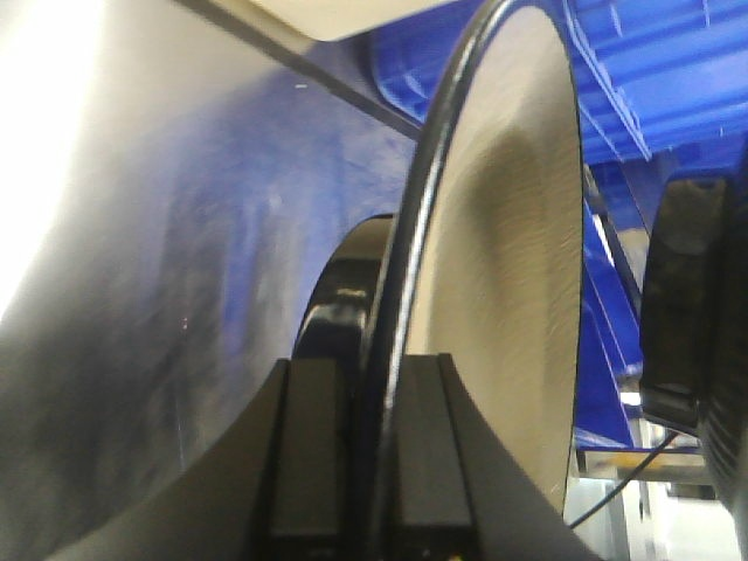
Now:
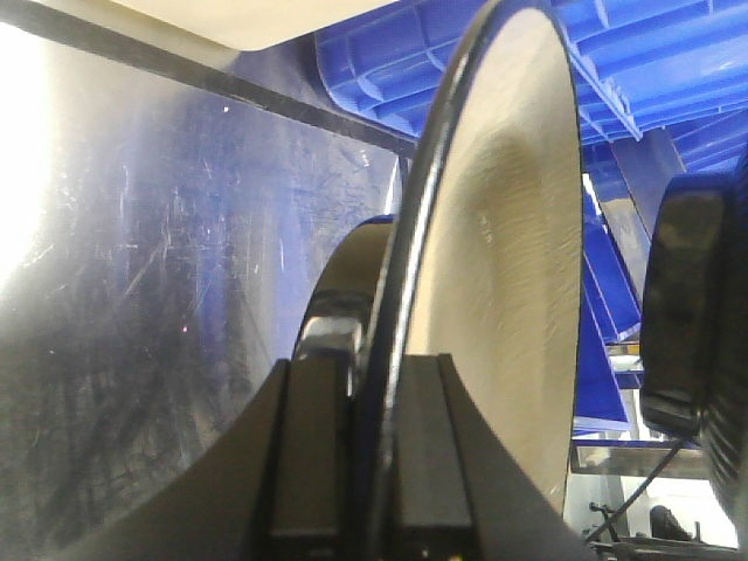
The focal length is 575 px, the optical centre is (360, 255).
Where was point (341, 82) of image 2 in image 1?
[391, 77]
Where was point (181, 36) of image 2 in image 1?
[271, 22]
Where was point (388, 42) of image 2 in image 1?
[436, 43]
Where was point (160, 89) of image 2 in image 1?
[253, 62]
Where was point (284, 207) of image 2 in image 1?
[340, 178]
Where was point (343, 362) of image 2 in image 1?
on the gripper
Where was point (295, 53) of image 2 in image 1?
[354, 50]
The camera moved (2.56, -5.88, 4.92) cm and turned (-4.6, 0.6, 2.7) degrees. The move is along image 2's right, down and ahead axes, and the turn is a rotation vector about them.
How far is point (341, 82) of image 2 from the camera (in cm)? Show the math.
Match in image 1: (391, 77)
Lens distortion: small
Without the rotation = (391, 77) rotated by (4.6, -0.6, -2.7) degrees = (376, 24)
Shift in y = 24 - 82 = -58 px
Pixels from centre = 24 - 255 = -231 px
Depth = (focal length * move down - pixels from centre * move ahead) / shift = (575 * (-5.88) - (-231) * 4.92) / (-58) = (-3381 - (-1136.52)) / (-58) = -2244.48 / (-58) = 38.7 cm
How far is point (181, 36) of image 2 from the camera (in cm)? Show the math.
Match in image 1: (271, 22)
Lens distortion: small
Without the rotation = (271, 22) rotated by (4.6, -0.6, -2.7) degrees = (249, -29)
Shift in x = 249 - 181 = 68 px
Pixels from centre = 249 - 360 = -111 px
Depth = (focal length * move right - pixels from centre * move ahead) / shift = (575 * 2.56 - (-111) * 4.92) / 68 = (1472 - (-546.12)) / 68 = 2018.12 / 68 = 29.7 cm
